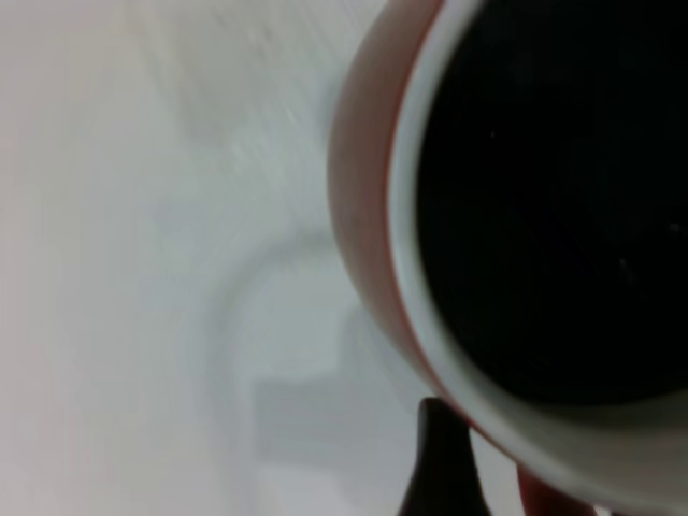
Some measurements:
Give me the depth of the point at x=286, y=163.
Answer:
17.5 centimeters.
Give me the depth of the point at x=186, y=66.
Answer:
17.0 centimeters.
Give me the depth of the point at x=39, y=241.
Answer:
17.5 centimeters.
Give me the depth of the point at x=87, y=161.
Answer:
17.2 centimeters.
Give me the depth of the point at x=205, y=195.
Answer:
17.5 centimeters.
Give me the depth of the point at x=165, y=162.
Answer:
17.3 centimeters.
